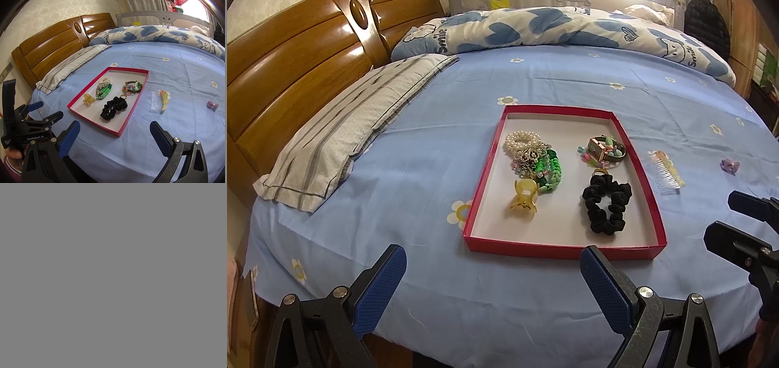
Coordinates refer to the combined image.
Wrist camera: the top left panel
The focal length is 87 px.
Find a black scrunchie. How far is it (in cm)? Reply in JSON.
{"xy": [114, 107], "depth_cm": 24.0}
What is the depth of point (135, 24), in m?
1.194
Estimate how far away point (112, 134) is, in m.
0.203
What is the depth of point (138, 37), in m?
0.727
